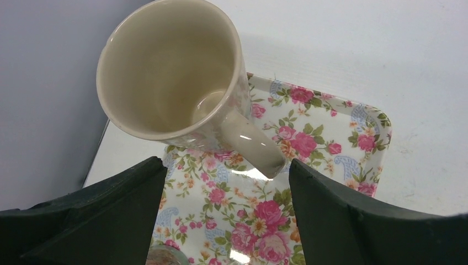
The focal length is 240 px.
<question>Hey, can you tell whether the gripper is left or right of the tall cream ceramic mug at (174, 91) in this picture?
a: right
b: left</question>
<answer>a</answer>
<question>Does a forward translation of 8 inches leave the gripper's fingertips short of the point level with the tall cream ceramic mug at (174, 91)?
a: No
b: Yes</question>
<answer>a</answer>
